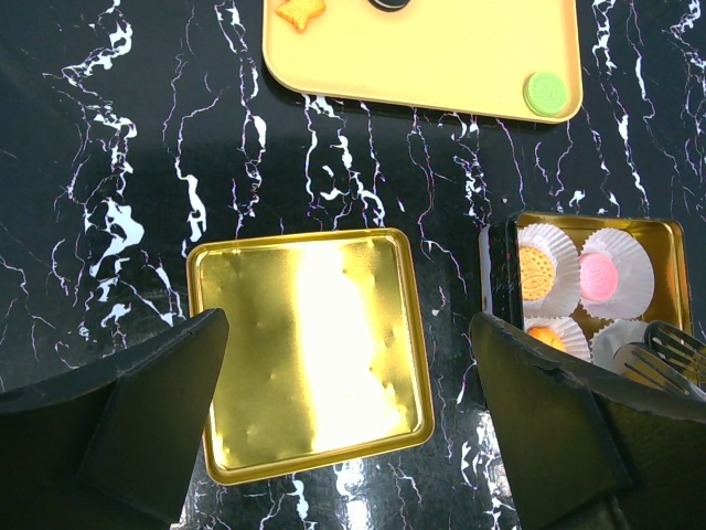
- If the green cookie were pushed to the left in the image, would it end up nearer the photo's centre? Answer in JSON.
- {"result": "yes"}
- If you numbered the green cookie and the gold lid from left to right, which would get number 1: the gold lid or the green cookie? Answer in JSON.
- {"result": "the gold lid"}
